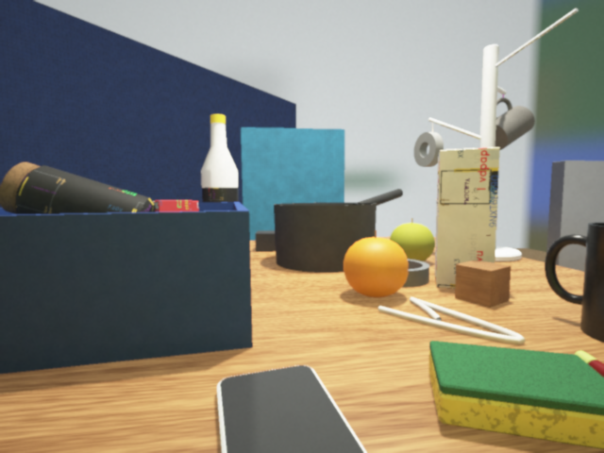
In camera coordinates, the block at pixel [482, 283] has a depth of 39.0cm.
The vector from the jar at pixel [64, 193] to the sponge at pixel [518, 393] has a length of 41.8cm.
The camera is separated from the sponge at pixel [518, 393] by 17.9cm.
